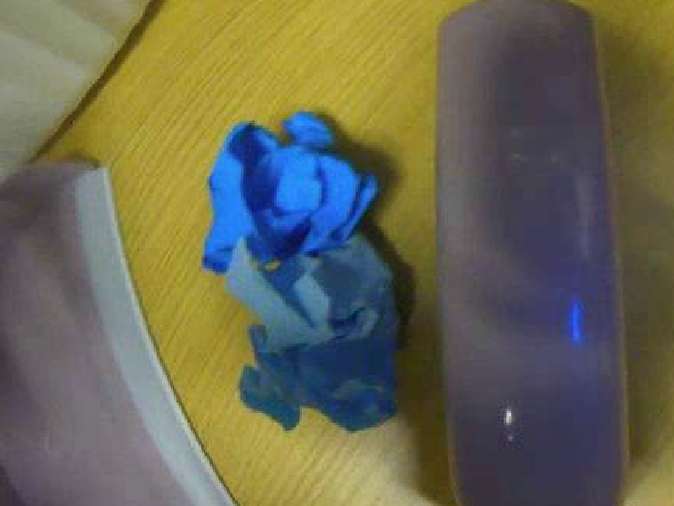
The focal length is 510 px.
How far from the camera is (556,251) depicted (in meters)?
0.07

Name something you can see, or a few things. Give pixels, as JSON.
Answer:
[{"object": "broom", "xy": [531, 304]}, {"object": "dustpan", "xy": [42, 460]}, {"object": "blue trash", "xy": [307, 273]}]

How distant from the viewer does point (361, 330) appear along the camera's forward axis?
0.443 feet

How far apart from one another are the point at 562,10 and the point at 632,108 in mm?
59

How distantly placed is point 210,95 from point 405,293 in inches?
4.29

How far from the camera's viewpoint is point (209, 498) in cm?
17.6

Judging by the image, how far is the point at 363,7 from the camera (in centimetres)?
15.5

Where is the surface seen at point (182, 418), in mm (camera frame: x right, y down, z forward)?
(-64, 67, 178)

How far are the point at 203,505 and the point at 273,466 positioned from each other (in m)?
0.05

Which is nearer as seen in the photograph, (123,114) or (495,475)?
(495,475)

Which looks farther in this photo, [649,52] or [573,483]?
[649,52]

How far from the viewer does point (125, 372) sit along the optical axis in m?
0.19

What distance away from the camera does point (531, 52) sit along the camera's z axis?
79mm

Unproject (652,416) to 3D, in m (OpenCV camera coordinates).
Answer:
(0.089, 0.054, 0.115)

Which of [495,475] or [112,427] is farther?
[112,427]

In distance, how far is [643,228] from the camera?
0.12m

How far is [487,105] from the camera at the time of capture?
81 millimetres

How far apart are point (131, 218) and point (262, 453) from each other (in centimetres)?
10.9
